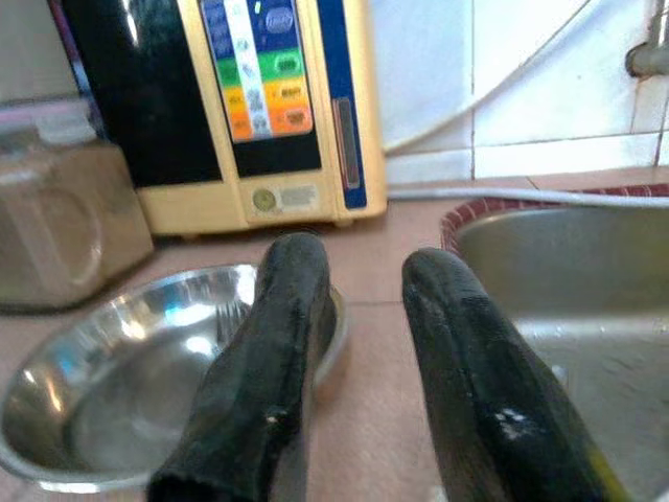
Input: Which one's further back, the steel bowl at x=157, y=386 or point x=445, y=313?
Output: the steel bowl at x=157, y=386
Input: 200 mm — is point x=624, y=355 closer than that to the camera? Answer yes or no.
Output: no
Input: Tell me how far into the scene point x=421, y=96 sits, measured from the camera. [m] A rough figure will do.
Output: about 0.47 m
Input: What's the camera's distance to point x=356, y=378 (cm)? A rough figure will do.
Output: about 22 cm
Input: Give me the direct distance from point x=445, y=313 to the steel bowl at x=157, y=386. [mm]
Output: about 202 mm
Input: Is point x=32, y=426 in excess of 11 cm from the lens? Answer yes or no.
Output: yes
